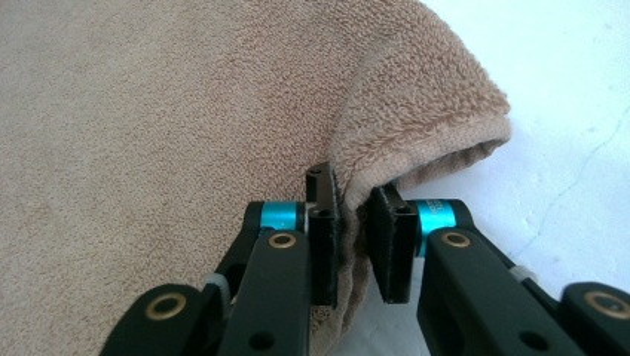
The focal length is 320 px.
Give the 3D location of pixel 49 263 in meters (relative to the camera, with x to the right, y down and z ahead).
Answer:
(-0.102, 0.033, 0.123)

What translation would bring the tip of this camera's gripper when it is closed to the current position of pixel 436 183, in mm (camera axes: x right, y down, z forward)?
(26, -5, -21)

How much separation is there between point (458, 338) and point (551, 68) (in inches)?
4.12

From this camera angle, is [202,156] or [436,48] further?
[202,156]

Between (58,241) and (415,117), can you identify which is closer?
(415,117)

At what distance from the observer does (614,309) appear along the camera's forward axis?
52 millimetres

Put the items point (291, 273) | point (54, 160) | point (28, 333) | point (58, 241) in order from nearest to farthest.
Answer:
1. point (291, 273)
2. point (28, 333)
3. point (58, 241)
4. point (54, 160)

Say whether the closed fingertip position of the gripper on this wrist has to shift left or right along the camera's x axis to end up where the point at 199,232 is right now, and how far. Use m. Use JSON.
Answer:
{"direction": "left", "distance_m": 0.049}

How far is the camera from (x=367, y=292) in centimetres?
8.7

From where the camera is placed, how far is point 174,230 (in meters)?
0.117

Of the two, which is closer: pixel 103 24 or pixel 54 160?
pixel 54 160

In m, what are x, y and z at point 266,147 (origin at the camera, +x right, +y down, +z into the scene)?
(-0.018, -0.011, 0.122)

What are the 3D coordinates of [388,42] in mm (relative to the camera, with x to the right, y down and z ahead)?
(23, -42, 99)

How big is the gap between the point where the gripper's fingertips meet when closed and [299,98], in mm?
42

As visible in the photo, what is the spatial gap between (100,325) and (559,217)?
0.148 m

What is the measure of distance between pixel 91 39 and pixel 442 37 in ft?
0.638

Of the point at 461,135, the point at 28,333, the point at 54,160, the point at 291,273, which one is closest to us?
the point at 291,273

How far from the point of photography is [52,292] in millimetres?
115

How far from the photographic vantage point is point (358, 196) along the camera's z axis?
3.46 inches

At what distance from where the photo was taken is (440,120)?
8.4cm

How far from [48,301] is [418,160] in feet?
0.438

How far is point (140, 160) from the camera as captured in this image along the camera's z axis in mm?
140

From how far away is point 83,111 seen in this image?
165mm

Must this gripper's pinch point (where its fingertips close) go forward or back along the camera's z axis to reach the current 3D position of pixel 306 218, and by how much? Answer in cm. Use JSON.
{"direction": "back", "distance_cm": 3.2}

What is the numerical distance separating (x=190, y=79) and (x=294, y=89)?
59 millimetres

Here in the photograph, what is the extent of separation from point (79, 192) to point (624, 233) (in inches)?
7.76

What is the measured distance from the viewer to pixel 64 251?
0.125m
